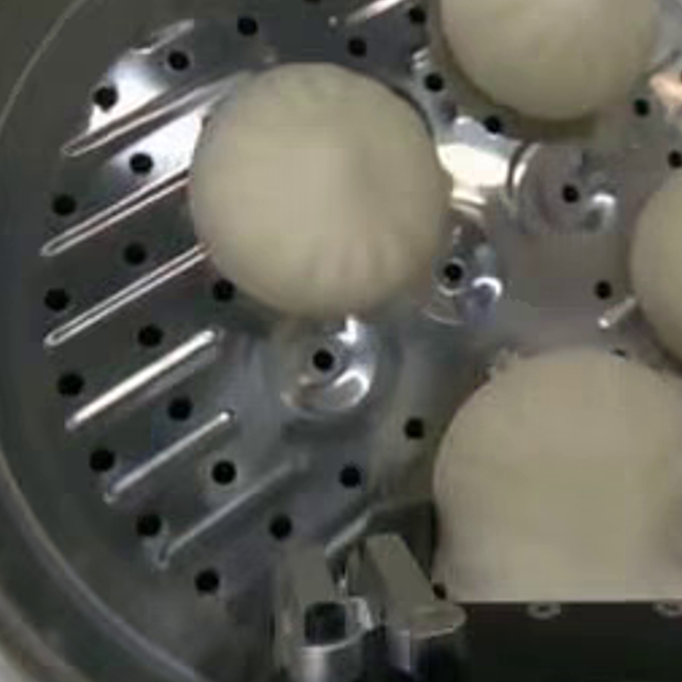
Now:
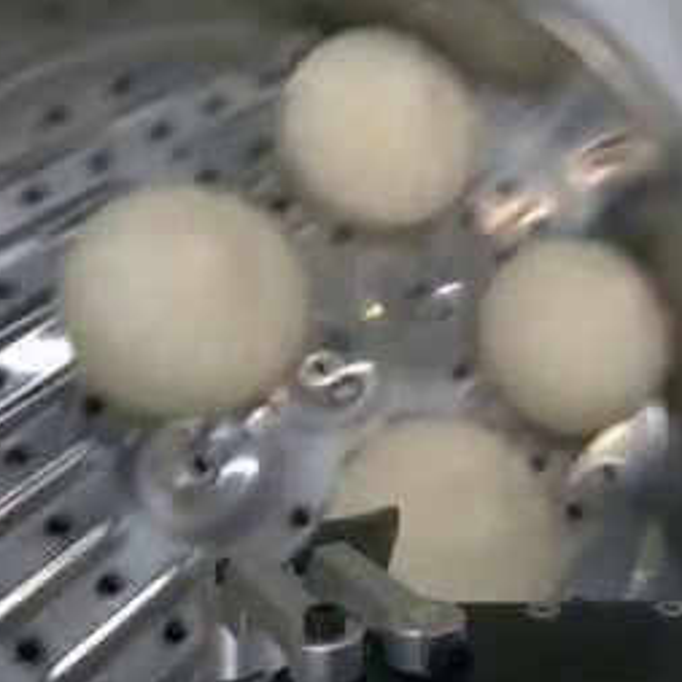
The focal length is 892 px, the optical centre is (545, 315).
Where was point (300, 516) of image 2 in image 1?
[414, 428]
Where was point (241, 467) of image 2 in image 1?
[359, 376]
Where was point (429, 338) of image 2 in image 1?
[576, 251]
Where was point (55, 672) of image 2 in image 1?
[167, 553]
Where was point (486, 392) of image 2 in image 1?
[629, 318]
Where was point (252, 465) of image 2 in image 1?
[369, 375]
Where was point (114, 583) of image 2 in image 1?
[229, 471]
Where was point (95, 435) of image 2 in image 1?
[224, 321]
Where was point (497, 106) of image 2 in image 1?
out of view
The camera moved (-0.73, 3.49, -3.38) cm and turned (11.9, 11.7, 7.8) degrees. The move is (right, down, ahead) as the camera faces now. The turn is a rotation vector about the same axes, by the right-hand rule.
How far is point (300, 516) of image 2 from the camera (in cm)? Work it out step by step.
Same point in image 1: (414, 428)
Lens distortion: small
Corrected for the turn = (414, 428) rotated by (-11.9, -11.7, -7.8) degrees = (239, 668)
Parallax in y = 668 - 516 = 152 px
Pixels from centre = 668 - 315 = 353 px
Depth = (focal length × move down - pixels from centre × move ahead) / parallax = (892 × 3.49 - 353 × (-3.38)) / 152 = (3113.08 - (-1193.14)) / 152 = 4306.22 / 152 = 28.3 cm
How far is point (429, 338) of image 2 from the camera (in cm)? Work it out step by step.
Same point in image 1: (576, 251)
Lens distortion: small
Corrected for the turn = (576, 251) rotated by (-11.9, -11.7, -7.8) degrees = (396, 447)
Parallax in y = 447 - 338 = 109 px
Pixels from centre = 447 - 315 = 132 px
Depth = (focal length × move down - pixels from centre × move ahead) / parallax = (892 × 3.49 - 132 × (-3.38)) / 109 = (3113.08 - (-446.16)) / 109 = 3559.24 / 109 = 32.7 cm
